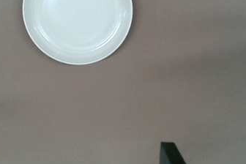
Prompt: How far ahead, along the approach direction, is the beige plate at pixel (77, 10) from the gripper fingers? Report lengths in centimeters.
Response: ~37.7 cm

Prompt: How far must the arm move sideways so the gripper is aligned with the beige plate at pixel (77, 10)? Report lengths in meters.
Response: 0.024 m left

